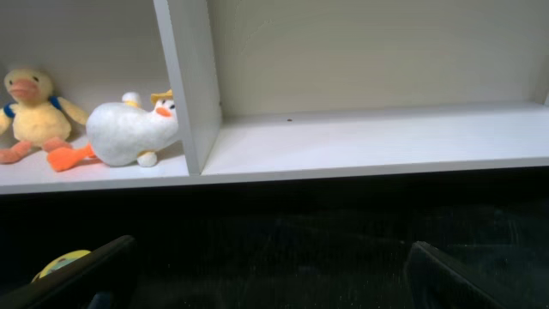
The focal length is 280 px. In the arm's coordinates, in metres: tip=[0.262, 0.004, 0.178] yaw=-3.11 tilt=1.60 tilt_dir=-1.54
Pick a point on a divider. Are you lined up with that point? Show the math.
Divider: at (187, 86)
Going straight down, the gripper lands: below the picture
Error right in the picture ≈ -0.090 m
Error up in the picture ≈ 0.211 m
Picture right, in the arm's axes = (cos(yaw), sin(yaw)) = (cos(-3.11), sin(-3.11)) = (-1.000, -0.032)
Picture up, in the arm's axes = (-sin(yaw), cos(yaw)) = (0.032, -1.000)
Move = error right × picture right + error up × picture up = -0.090 × (-1.000, -0.032) + 0.211 × (0.032, -1.000) = (0.097, -0.208) m
Goal = tip + move = (0.262, 0.004) + (0.097, -0.208) = (0.359, -0.204) m
Length of the move = √(0.097² + (-0.208)²) = 0.230 m
Lined up (within 0.02 m)? 0.230 ≥ 0.02, so no
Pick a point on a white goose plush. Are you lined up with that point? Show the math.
White goose plush: at (129, 132)
Going straight down, the gripper lands: below the picture
Error right in the picture ≈ -0.168 m
Error up in the picture ≈ 0.214 m
Picture right, in the arm's axes = (cos(yaw), sin(yaw)) = (cos(-3.11), sin(-3.11)) = (-1.000, -0.032)
Picture up, in the arm's axes = (-sin(yaw), cos(yaw)) = (0.032, -1.000)
Move = error right × picture right + error up × picture up = -0.168 × (-1.000, -0.032) + 0.214 × (0.032, -1.000) = (0.175, -0.209) m
Goal = tip + move = (0.262, 0.004) + (0.175, -0.209) = (0.437, -0.205) m
Length of the move = √(0.175² + (-0.209)²) = 0.273 m
Lined up (within 0.02 m)? 0.273 ≥ 0.02, so no
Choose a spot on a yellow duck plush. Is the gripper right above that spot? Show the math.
Yellow duck plush: at (30, 112)
Going straight down, the gripper lands: below the picture
Error right in the picture ≈ -0.337 m
Error up in the picture ≈ 0.284 m
Picture right, in the arm's axes = (cos(yaw), sin(yaw)) = (cos(-3.11), sin(-3.11)) = (-1.000, -0.032)
Picture up, in the arm's axes = (-sin(yaw), cos(yaw)) = (0.032, -1.000)
Move = error right × picture right + error up × picture up = -0.337 × (-1.000, -0.032) + 0.284 × (0.032, -1.000) = (0.346, -0.273) m
Goal = tip + move = (0.262, 0.004) + (0.346, -0.273) = (0.608, -0.269) m
Length of the move = √(0.346² + (-0.273)²) = 0.441 m
Lined up (within 0.02 m)? 0.441 ≥ 0.02, so no
